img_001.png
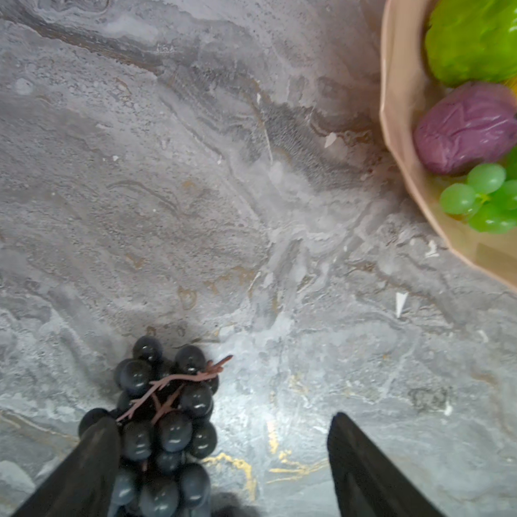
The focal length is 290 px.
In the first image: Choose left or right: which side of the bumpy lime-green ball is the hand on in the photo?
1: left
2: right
1

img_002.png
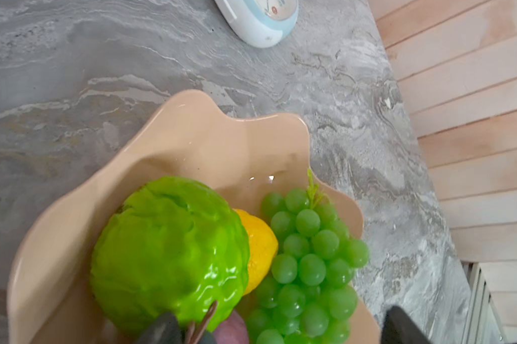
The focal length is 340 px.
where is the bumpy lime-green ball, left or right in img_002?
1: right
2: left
2

